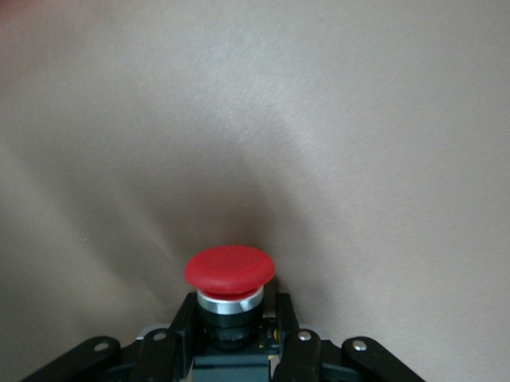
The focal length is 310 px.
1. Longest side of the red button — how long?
3.8 cm
